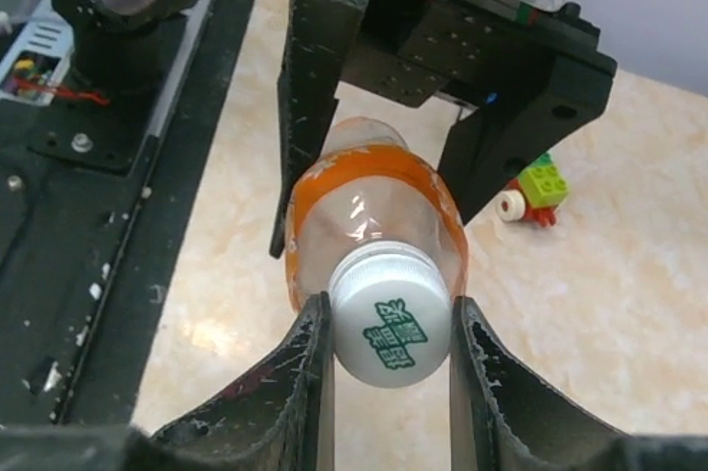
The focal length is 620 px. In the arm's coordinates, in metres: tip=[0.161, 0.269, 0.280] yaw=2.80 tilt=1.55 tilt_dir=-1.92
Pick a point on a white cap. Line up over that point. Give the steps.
White cap: at (389, 330)
Going straight down, the gripper lands at: (400, 315)
Gap right in the picture ~ -0.004 m
Gap up in the picture ~ -0.009 m
Picture right, in the arm's axes = (cos(yaw), sin(yaw)) = (cos(2.80), sin(2.80)) = (-0.942, 0.335)
Picture up, in the arm's axes = (-sin(yaw), cos(yaw)) = (-0.335, -0.942)
Move = gap right * picture right + gap up * picture up = -0.004 * (-0.942, 0.335) + (-0.009) * (-0.335, -0.942) = (0.007, 0.007) m
Goal = tip + move = (0.161, 0.269) + (0.007, 0.007) = (0.168, 0.276) m
Distance to move = sqrt(0.007**2 + 0.007**2) = 0.010 m
Lined up before moving (within 0.02 m)? 0.010 < 0.02, so yes
